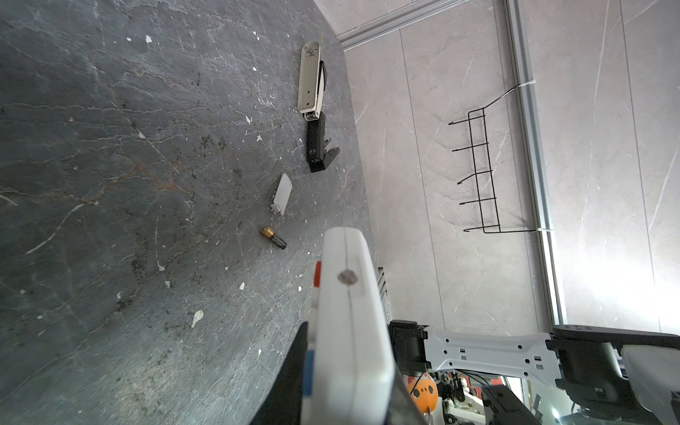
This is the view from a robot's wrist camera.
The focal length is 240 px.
sensor-to-spot at <487, 358> distance - 39 cm
the spot at <487, 358>–the spot at <394, 330> distance - 16 cm
range offset the spot at <394, 330> behind the spot at <499, 339> - 9 cm
range to the spot at <103, 351> - 14 cm
the spot at <251, 225> or the spot at <340, 71> in front - the spot at <251, 225>
lens-to-spot at <183, 290> distance - 19 cm
the spot at <103, 351> to the spot at <340, 71> straight line - 73 cm
